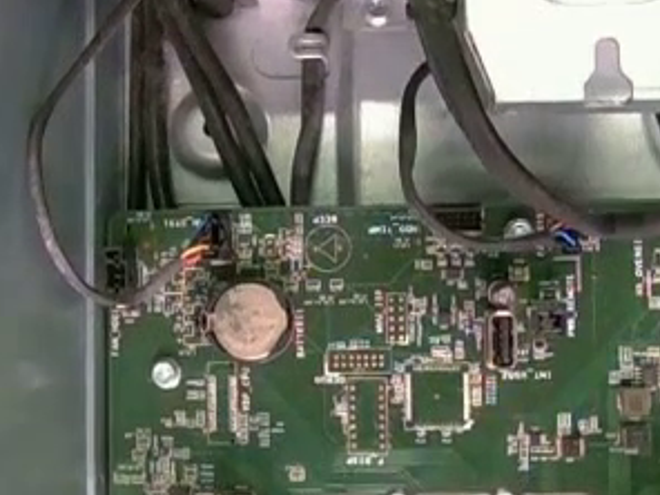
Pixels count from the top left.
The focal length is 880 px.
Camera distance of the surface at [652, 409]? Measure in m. ~0.223m
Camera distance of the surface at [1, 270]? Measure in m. ~0.191m
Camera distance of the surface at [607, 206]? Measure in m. ~0.231m
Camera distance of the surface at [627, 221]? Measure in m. ~0.214m
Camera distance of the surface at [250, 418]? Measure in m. ~0.235m
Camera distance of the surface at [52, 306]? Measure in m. ~0.216m
